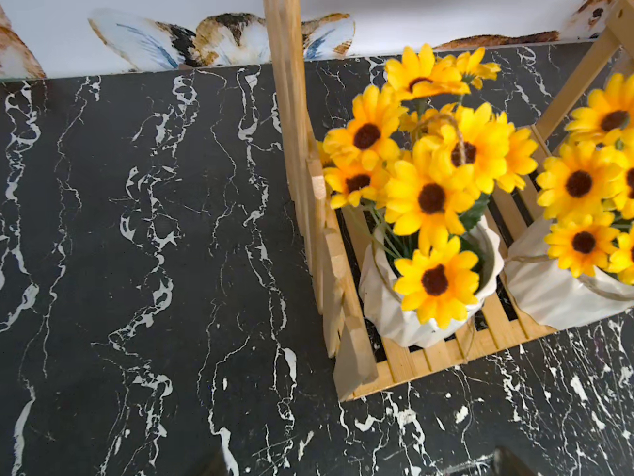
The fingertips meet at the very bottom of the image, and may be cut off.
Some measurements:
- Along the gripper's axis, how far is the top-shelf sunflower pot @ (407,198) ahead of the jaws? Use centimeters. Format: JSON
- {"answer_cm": 6.2}
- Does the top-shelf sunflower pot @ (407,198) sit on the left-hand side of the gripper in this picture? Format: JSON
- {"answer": false}
